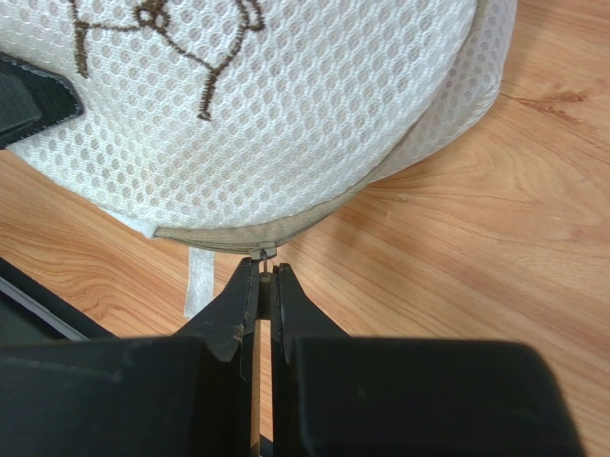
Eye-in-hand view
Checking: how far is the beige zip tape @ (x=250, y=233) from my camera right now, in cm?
14.1 cm.
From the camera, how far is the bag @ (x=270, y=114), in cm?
12.6 cm.
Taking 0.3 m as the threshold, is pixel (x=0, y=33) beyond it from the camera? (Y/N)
N.
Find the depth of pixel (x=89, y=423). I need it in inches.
1.2 in.
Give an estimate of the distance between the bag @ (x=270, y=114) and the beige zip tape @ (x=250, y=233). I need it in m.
0.041 m.
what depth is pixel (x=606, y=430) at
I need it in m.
0.174 m.
